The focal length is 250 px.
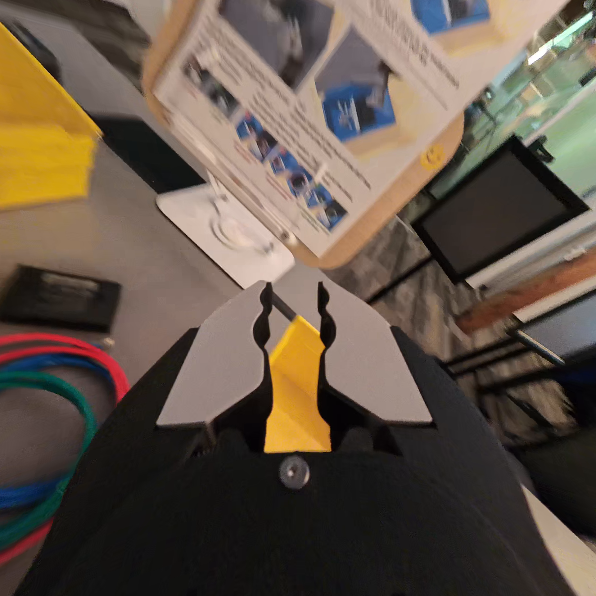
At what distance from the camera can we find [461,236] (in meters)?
0.727

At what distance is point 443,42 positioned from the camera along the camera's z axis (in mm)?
247

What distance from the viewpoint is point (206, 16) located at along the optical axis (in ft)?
0.900

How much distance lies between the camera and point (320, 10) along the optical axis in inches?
9.98

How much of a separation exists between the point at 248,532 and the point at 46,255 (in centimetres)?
37.3

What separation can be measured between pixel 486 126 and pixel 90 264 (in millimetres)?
6377

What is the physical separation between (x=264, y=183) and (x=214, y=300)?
178mm

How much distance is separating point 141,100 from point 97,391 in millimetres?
601

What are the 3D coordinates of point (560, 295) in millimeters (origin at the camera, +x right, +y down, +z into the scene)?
(3607, -28, 3440)

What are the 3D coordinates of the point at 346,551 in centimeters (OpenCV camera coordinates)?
(0.8, 4.1, 4.1)

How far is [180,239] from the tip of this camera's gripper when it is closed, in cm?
32.4

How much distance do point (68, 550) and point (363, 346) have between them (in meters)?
0.081

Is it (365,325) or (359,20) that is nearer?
(365,325)

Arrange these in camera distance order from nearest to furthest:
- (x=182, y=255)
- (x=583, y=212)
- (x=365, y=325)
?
(x=365, y=325) → (x=182, y=255) → (x=583, y=212)

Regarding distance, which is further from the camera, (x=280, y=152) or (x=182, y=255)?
(x=182, y=255)

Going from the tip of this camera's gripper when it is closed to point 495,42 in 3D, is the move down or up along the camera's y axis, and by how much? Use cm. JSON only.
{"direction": "up", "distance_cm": 24.3}

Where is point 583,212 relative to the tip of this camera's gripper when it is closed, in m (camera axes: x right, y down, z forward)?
(0.628, -0.181, 0.403)

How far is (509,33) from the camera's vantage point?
0.243 metres

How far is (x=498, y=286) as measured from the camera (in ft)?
12.920

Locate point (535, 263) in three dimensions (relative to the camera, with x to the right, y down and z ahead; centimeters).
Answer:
(310.4, -44.9, 327.5)

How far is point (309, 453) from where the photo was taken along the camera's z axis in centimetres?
5.3

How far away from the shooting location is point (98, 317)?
0.257 meters

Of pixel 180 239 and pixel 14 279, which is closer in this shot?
pixel 14 279

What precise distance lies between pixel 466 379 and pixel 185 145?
8.582 ft

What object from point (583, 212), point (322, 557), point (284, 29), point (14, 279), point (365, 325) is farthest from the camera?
point (583, 212)

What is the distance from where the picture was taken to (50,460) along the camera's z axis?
0.205m

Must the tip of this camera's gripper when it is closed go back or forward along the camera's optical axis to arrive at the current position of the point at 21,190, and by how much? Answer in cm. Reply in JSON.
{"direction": "forward", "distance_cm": 13.2}
